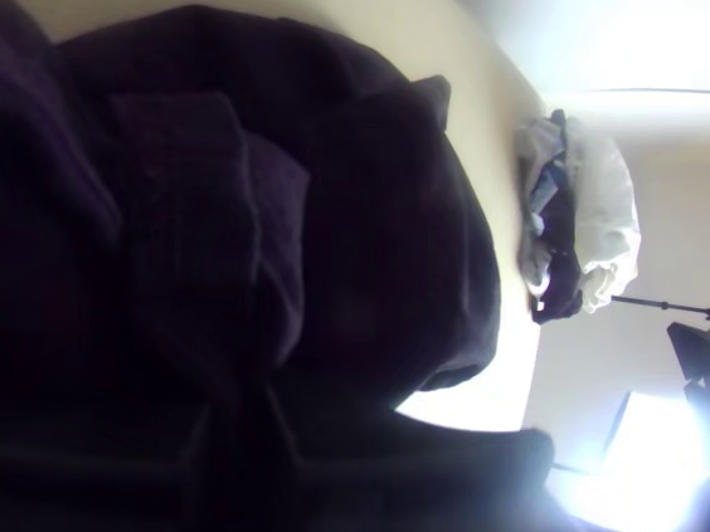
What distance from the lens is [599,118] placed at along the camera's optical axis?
105.5 cm

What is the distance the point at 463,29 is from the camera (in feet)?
1.466

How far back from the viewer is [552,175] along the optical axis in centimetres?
58.1

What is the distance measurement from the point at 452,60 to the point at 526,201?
0.271 meters

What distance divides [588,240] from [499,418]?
1.020 ft

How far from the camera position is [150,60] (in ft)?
0.428

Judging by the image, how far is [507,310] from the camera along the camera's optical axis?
60.4 cm

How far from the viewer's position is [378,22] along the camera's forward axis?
0.309m

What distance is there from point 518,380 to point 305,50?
706 millimetres

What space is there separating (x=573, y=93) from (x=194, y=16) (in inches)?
46.41

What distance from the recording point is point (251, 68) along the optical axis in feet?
0.504

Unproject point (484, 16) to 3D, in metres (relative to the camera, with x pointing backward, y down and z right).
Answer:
(-0.669, -0.432, 0.260)

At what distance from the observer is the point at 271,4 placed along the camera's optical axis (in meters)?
0.222

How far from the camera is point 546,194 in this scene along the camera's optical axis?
0.579m

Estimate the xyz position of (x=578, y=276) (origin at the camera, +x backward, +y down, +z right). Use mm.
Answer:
(-638, 18, 366)

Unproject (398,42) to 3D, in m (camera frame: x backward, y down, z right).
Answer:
(-0.332, -0.185, 0.046)
